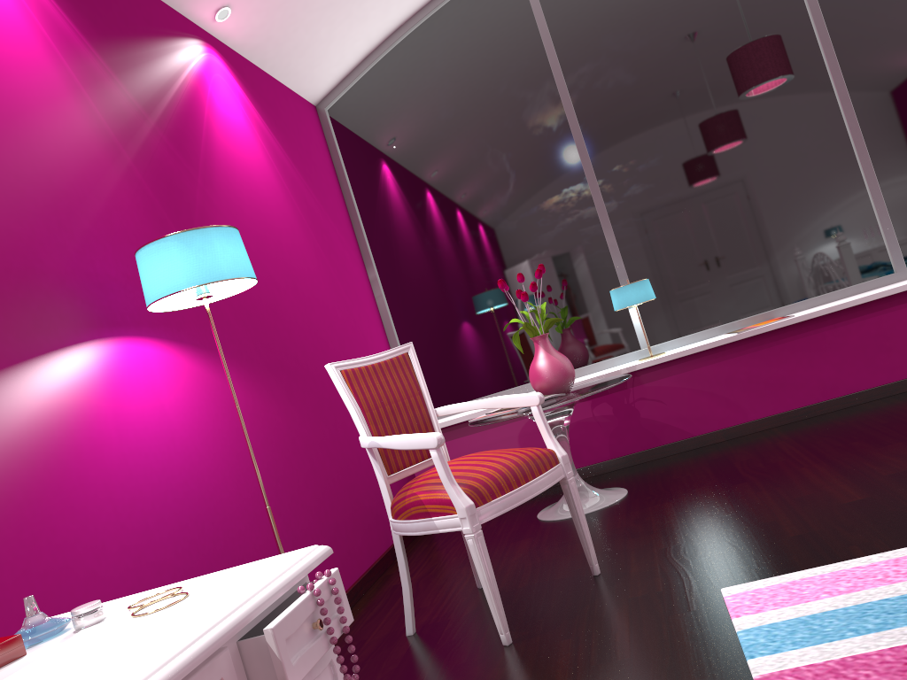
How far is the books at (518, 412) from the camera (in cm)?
344.4
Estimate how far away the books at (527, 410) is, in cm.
346.7
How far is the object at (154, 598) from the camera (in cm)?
106.9
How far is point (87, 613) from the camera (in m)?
1.029
